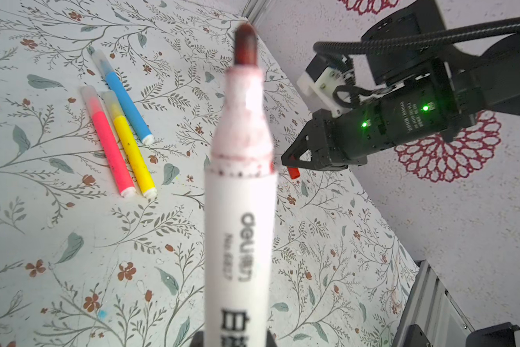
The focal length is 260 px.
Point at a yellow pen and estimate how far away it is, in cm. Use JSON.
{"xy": [143, 176], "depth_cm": 28.5}
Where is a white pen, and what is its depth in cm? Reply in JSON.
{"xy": [239, 173], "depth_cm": 5.1}
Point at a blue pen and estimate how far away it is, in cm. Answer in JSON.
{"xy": [109, 76], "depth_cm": 32.7}
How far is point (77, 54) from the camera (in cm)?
32.8
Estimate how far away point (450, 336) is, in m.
0.507
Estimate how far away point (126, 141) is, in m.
0.295
